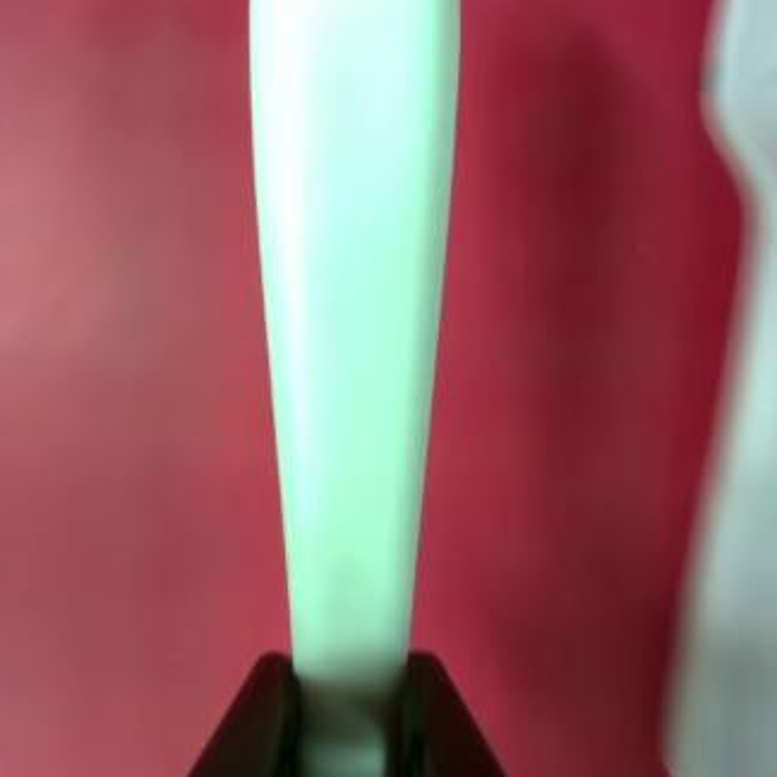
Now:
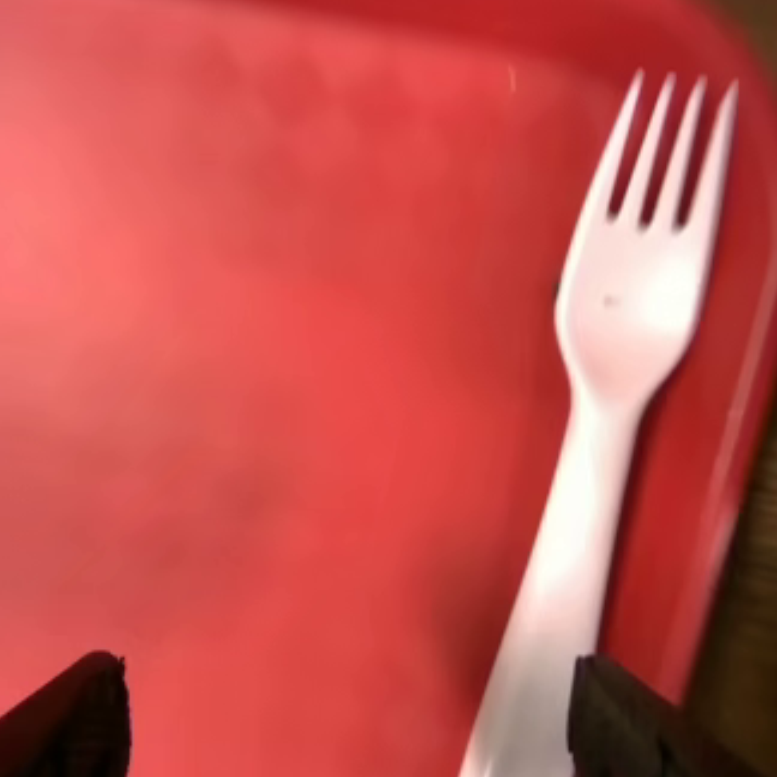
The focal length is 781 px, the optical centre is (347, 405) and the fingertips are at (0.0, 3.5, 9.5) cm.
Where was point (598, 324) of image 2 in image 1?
[776, 106]
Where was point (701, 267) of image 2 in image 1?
out of view
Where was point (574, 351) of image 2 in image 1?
[752, 142]
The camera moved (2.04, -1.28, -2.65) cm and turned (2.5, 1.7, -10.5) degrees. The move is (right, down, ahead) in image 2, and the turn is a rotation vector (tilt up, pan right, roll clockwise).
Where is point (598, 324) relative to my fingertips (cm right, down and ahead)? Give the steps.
Match in image 1: (776, 106)
Lens distortion: small
With the camera's turn undone = (776, 106) rotated by (-2.5, -1.7, 10.5) degrees = (784, 227)
Disparity in x = 784 - 598 = 186 px
Pixels from centre = 784 - 347 = 437 px
Depth = (focal length * move right - pixels from centre * move ahead) / disparity = (781 * 2.04 - 437 * (-2.65)) / 186 = (1593.24 - (-1158.05)) / 186 = 2751.29 / 186 = 14.8 cm
Right of the camera = (x - centre x) * depth / focal length = (598 - 347) * 14.8 / 781 = 4.8 cm
Down from the camera = (y - centre y) * depth / focal length = (324 - 405) * 14.8 / 781 = -1.5 cm
From the fingertips = (right, down, depth) - fingertips = (4.8, -1.5, 14.8) - (0.0, 3.5, 9.5) = (4.8, -5.0, 5.3) cm
Between the fingers? no
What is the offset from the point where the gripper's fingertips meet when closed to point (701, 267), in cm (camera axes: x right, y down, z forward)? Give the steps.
Match in image 1: out of view, so can't triangulate
Depth by eye ~ 13.9 cm
Right of the camera = (x - centre x) * depth / focal length = (701 - 347) * 13.9 / 781 = 6.3 cm
Down from the camera = (y - centre y) * depth / focal length = (267 - 405) * 13.9 / 781 = -2.5 cm
From the fingertips = (right, down, depth) - fingertips = (6.3, -2.5, 13.9) - (0.0, 3.5, 9.5) = (6.3, -6.0, 4.4) cm
Between the fingers? no
